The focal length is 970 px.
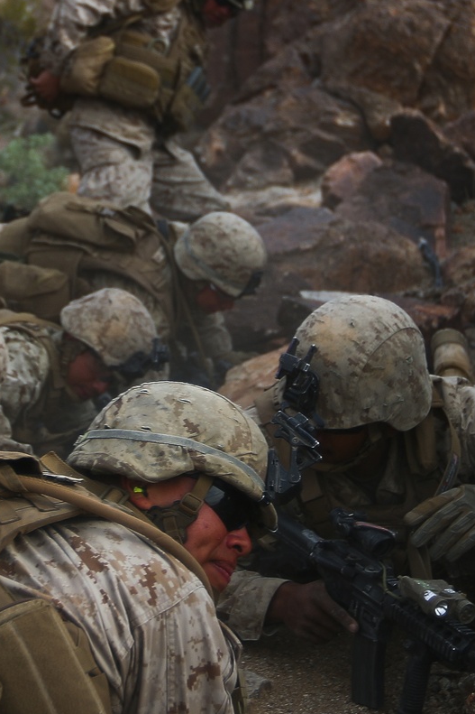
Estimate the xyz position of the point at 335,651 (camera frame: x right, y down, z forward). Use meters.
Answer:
(0.34, 1.00, 3.41)

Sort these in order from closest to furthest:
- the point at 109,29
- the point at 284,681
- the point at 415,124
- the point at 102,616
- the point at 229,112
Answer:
the point at 102,616, the point at 284,681, the point at 109,29, the point at 415,124, the point at 229,112

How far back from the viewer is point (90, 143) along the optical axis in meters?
6.13

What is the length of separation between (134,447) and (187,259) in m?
3.13

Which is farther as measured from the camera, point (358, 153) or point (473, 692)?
point (358, 153)

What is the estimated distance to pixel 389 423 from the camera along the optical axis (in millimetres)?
3326

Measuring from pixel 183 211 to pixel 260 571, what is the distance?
353 cm

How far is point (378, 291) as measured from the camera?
22.5ft

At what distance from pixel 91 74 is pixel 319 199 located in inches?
148

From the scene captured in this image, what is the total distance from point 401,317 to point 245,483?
4.26 ft

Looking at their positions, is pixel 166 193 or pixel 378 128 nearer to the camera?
pixel 166 193

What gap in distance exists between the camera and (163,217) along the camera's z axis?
19.8 ft

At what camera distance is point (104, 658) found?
6.32ft

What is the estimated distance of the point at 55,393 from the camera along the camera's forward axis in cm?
476

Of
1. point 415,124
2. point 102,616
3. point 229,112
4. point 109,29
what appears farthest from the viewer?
point 229,112

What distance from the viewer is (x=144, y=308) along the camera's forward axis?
16.3ft

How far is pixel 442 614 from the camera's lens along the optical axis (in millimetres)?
2662

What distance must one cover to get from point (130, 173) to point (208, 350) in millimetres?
1261

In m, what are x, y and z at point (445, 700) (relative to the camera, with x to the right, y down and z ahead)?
(0.64, 1.04, 3.03)

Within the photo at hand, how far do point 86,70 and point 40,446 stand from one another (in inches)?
95.6

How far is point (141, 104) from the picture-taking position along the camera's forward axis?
5.98m

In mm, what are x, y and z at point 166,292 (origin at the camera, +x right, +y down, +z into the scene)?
(-397, -362, 5457)

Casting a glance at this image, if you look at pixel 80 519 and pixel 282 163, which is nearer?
pixel 80 519
